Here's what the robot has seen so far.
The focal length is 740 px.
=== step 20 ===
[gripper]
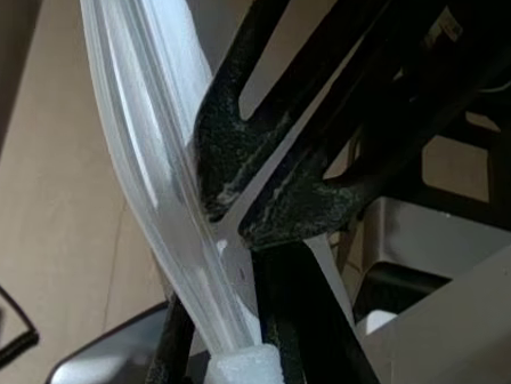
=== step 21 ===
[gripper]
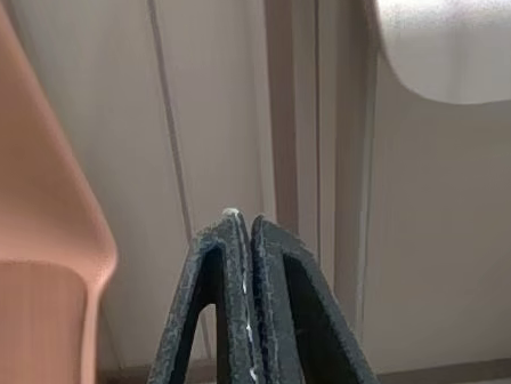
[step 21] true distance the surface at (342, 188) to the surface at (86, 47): 14.1 in.
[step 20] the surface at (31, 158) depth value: 44.4 in.
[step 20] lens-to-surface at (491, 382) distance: 14.9 in.
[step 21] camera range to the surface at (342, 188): 16.0 in.
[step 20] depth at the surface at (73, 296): 41.1 in.
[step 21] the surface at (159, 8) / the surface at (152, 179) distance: 7.7 in.
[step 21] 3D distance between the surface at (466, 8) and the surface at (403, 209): 21.8 in.
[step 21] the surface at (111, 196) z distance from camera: 31.4 in.
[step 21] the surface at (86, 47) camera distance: 26.6 in.
